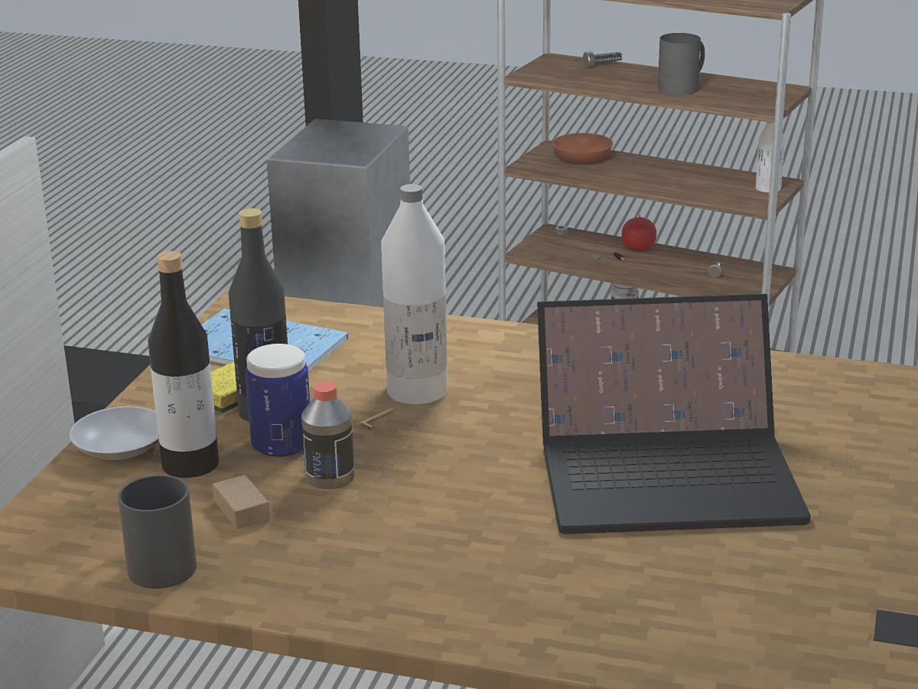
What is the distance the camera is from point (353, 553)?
6.375 feet

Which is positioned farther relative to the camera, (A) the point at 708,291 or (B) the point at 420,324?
(A) the point at 708,291

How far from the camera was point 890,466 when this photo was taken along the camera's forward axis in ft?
6.92

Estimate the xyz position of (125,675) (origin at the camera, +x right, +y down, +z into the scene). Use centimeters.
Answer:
(-62.8, 62.2, 301.0)

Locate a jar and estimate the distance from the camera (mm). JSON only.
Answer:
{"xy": [277, 398], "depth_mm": 2111}

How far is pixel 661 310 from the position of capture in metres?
2.17

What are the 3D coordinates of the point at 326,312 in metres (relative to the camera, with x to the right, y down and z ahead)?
(-0.213, -0.051, 2.568)

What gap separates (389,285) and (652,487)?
46.8cm

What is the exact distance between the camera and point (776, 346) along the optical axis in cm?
422.2

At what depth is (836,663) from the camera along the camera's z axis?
5.693 ft

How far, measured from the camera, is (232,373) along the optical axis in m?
2.32

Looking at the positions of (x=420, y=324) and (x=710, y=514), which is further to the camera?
(x=420, y=324)

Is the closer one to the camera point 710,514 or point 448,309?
point 710,514

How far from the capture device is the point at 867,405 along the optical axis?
89.00 inches

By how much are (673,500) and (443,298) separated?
0.45 m

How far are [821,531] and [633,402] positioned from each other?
32.2cm

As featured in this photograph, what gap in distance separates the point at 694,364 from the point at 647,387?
0.07 metres

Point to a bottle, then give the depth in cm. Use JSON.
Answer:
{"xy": [254, 302], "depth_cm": 215.8}

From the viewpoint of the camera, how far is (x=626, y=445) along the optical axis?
7.032 ft
